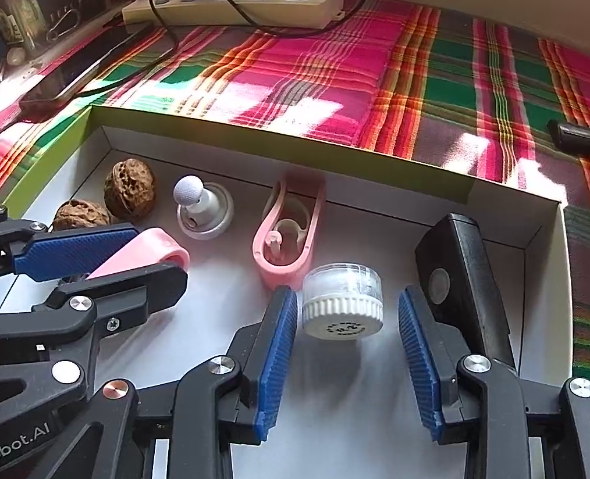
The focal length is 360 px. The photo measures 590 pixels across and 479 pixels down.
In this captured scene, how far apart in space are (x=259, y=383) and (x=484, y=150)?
17.1 cm

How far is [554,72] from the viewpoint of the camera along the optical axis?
0.764ft

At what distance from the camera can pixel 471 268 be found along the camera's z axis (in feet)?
0.36

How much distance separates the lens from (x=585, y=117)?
0.642 ft

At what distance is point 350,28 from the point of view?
0.28 m

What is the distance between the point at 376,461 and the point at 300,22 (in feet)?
1.05

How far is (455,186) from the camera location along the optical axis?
0.409 feet

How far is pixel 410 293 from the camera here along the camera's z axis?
4.29 inches

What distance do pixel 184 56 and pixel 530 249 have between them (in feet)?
0.96

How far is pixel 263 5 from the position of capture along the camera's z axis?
0.28m

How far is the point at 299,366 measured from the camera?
0.405 ft

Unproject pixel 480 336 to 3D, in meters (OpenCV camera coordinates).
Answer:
(0.056, 0.031, 0.096)

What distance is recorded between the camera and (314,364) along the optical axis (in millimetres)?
123

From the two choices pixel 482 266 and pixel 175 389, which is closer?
pixel 175 389

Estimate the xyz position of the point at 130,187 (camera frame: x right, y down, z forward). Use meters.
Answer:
(-0.076, -0.022, 0.150)

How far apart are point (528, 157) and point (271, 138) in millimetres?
150

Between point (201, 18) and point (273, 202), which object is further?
point (201, 18)

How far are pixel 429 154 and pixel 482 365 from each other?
0.13 meters

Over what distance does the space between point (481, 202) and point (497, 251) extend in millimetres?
28

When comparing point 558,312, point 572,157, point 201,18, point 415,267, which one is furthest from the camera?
point 201,18

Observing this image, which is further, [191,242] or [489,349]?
[191,242]

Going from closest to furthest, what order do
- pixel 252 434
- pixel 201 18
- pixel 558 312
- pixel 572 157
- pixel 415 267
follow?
pixel 252 434
pixel 558 312
pixel 415 267
pixel 572 157
pixel 201 18

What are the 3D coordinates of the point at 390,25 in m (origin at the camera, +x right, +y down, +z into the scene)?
(0.085, -0.199, 0.281)
